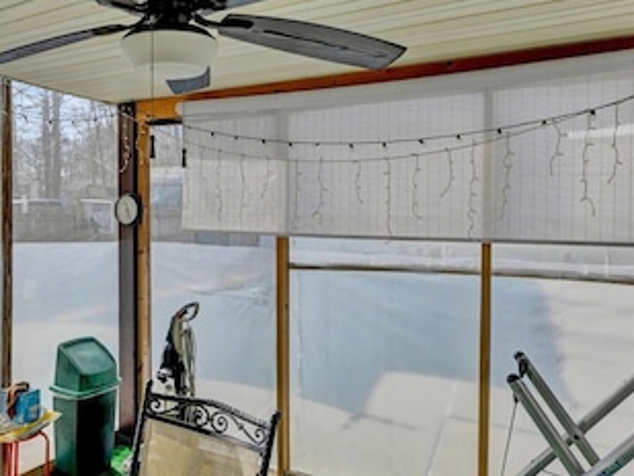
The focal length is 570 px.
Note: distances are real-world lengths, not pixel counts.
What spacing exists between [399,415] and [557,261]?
1.24 metres

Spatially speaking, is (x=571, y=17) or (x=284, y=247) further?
(x=284, y=247)

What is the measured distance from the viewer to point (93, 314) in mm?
4010

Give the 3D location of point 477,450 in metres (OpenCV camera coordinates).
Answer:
(0.84, 1.18, 3.51)

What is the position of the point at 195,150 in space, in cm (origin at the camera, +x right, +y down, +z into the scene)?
(-86, -61, 386)

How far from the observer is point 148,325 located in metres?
4.23

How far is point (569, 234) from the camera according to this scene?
312 cm

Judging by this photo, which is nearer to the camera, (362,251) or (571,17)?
(571,17)

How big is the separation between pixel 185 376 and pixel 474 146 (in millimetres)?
2204

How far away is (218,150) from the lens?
149 inches

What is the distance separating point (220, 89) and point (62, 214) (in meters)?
1.39

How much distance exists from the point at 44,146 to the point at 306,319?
2.08m

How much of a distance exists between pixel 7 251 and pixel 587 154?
3222 millimetres

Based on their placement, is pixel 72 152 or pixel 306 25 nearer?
pixel 306 25

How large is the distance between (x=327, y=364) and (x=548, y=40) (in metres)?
2.19

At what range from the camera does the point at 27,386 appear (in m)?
3.01

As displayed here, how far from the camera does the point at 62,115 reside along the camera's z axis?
3.61 meters

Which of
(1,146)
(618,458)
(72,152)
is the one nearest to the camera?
(618,458)

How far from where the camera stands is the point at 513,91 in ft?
10.4

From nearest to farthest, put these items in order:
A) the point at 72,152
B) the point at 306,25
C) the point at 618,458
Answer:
the point at 306,25 → the point at 618,458 → the point at 72,152

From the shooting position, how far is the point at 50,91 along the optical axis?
11.5ft

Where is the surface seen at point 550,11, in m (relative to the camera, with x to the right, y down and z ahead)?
(0.91, -0.93, 2.55)

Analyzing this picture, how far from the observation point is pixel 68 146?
12.1 feet
